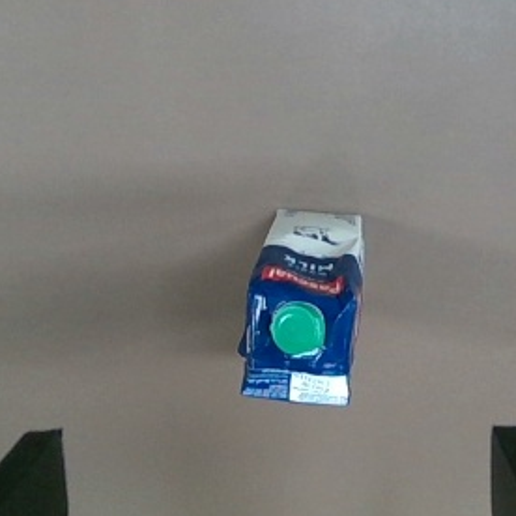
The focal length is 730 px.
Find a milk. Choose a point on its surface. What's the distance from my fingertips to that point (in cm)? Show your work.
Where the fingertips would meet: at (278, 440), depth ~ 16.4 cm
Milk: at (305, 326), depth ~ 44.4 cm
Forward = object depth - fingertip depth = 44.4 - 16.4 = 28.0 cm
Right of the fingertips ~ -0.2 cm
Down from the fingertips ~ 3.2 cm
Distance = sqrt(forward**2 + right**2 + down**2) = sqrt(28.0**2 + (-0.2)**2 + 3.2**2) = 28.2 cm
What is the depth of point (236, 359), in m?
0.664
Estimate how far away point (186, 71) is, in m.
0.625
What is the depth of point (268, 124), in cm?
63.0
